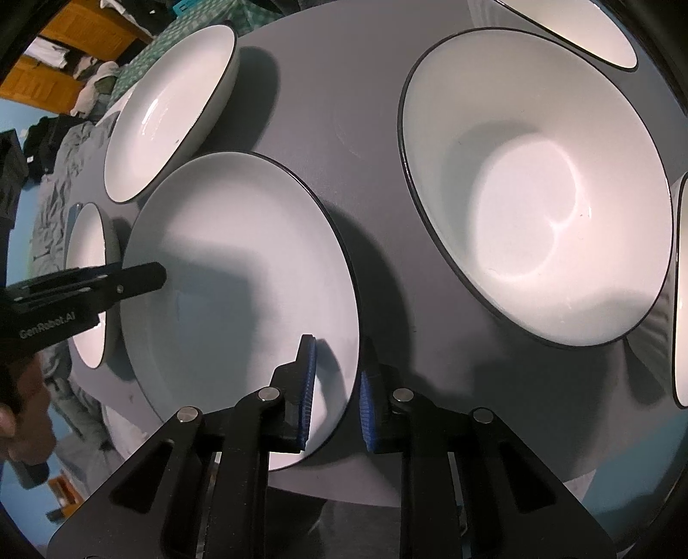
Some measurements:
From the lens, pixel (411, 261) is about eleven centimetres away.
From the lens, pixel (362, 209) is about twelve centimetres away.
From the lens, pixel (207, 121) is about thirteen centimetres away.
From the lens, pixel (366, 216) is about twelve centimetres away.
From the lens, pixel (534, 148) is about nine centimetres away.
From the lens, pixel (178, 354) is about fifteen centimetres away.
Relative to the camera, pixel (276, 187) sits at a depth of eleven centimetres.
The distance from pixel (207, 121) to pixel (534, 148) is eighteen centimetres.
